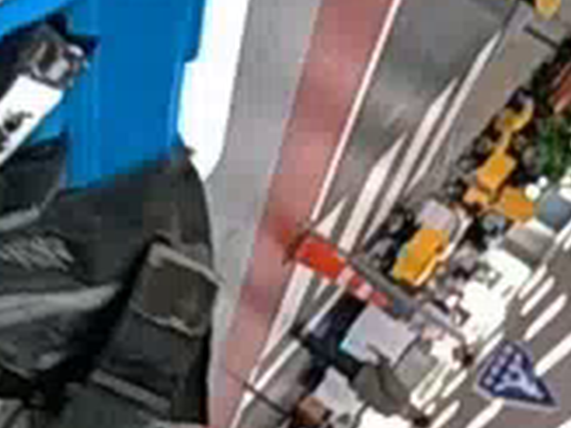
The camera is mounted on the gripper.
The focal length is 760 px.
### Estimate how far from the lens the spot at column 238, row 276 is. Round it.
440 centimetres.

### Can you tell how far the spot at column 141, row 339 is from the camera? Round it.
20 centimetres.

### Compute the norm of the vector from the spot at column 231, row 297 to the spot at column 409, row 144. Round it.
229 centimetres.

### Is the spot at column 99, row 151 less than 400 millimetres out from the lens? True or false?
False.

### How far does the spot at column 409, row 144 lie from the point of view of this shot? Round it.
608 centimetres.

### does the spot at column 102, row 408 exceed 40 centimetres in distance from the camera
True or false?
False.

